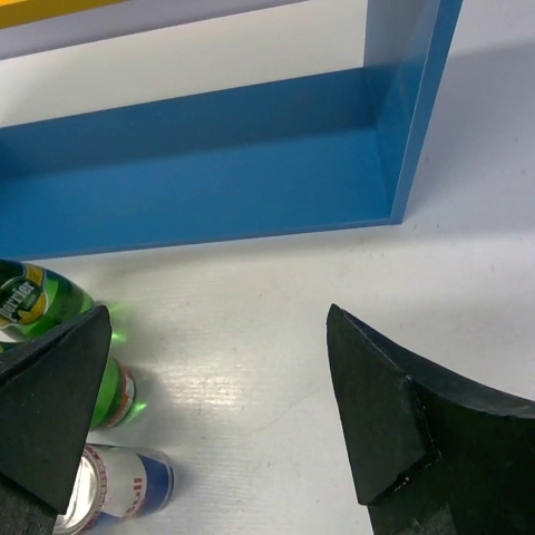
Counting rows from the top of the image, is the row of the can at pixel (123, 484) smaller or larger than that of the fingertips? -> larger
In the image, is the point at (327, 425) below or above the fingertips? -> below
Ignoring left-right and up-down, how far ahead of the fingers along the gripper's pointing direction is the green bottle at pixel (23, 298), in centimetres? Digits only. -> 11.1
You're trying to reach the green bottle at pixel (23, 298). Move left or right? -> left
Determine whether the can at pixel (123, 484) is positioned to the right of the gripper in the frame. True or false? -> false
